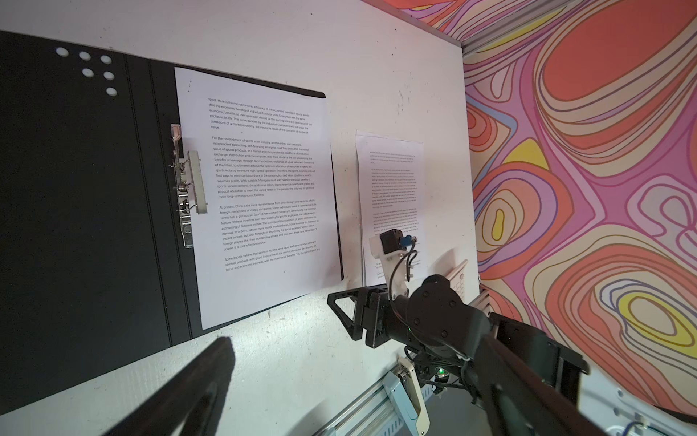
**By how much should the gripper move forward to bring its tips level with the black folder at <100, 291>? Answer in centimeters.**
about 13.0 cm

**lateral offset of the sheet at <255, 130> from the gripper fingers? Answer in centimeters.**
left by 13.0 cm

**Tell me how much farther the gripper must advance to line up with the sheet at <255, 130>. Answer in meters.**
about 0.296 m

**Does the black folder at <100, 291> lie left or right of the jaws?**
left

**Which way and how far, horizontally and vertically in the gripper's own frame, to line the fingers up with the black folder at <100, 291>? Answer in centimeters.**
left by 25.2 cm / down by 8.9 cm

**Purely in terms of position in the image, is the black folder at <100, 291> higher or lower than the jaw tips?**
higher

